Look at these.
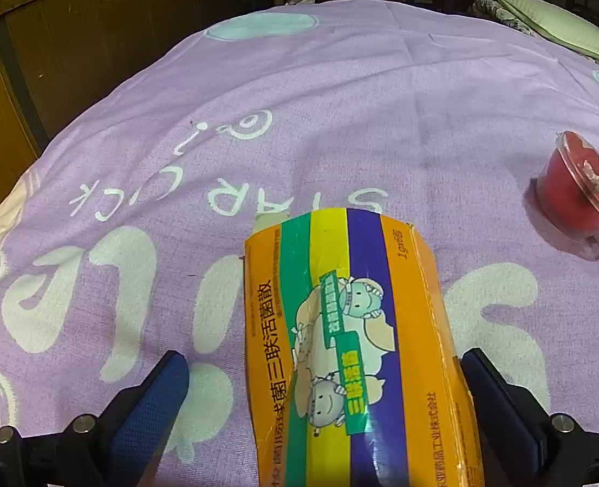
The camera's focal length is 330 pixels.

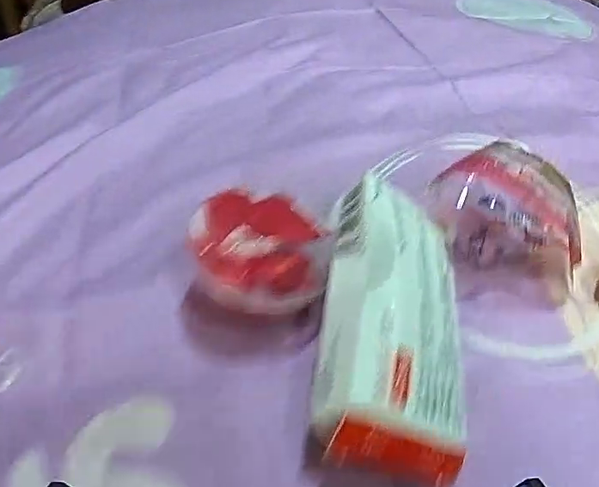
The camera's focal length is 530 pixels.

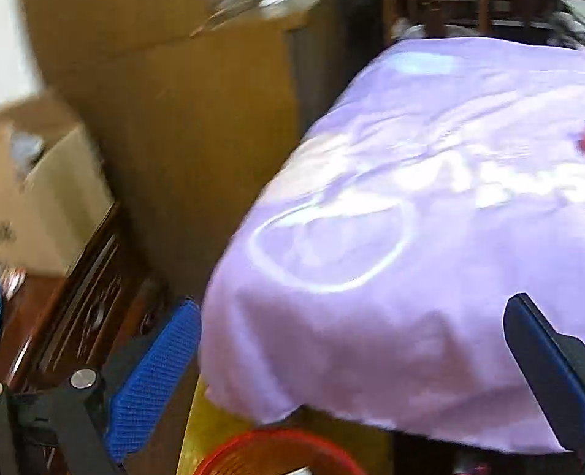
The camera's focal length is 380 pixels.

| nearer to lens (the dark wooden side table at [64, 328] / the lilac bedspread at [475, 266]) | The lilac bedspread. |
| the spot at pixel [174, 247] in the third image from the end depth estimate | 134 mm. |
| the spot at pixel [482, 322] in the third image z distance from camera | 271 mm. |
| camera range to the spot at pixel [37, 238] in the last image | 508 mm. |
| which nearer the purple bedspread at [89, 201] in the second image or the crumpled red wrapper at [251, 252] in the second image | The crumpled red wrapper. |
